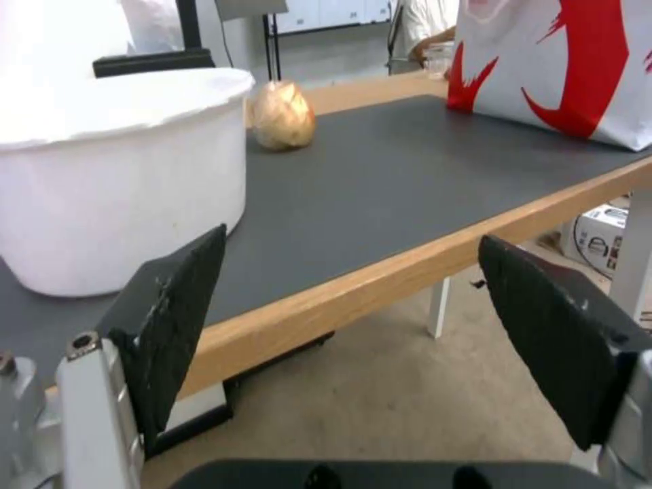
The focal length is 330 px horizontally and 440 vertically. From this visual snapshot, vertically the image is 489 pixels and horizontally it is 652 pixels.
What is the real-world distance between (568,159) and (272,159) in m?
0.381

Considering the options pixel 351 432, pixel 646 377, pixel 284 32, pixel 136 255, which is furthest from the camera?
pixel 284 32

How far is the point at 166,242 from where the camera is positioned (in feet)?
0.864

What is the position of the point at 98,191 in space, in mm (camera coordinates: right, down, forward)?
(-150, -28, 218)

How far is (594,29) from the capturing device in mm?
369

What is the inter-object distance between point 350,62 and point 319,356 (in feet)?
8.668

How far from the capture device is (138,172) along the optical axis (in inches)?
8.89

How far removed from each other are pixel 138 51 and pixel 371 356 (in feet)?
3.414

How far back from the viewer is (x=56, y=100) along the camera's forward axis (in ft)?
1.083

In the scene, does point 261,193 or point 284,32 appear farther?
point 284,32

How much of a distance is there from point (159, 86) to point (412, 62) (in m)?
2.137

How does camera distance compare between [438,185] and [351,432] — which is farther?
[351,432]

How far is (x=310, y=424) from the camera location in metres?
1.093

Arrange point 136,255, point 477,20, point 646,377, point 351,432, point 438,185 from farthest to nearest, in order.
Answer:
point 351,432
point 477,20
point 438,185
point 136,255
point 646,377

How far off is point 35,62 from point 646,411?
0.903m

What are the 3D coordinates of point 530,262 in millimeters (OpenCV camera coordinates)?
(63, 4, 101)

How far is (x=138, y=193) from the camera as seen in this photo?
232 mm

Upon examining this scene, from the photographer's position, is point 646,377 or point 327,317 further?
point 327,317

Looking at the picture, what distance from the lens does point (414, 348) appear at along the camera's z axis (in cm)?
131.0

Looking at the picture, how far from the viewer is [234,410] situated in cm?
113.7

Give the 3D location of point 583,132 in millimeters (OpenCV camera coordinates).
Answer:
(334, -111, 422)

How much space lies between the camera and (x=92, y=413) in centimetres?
6.4

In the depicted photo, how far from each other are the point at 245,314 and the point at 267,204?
136 millimetres
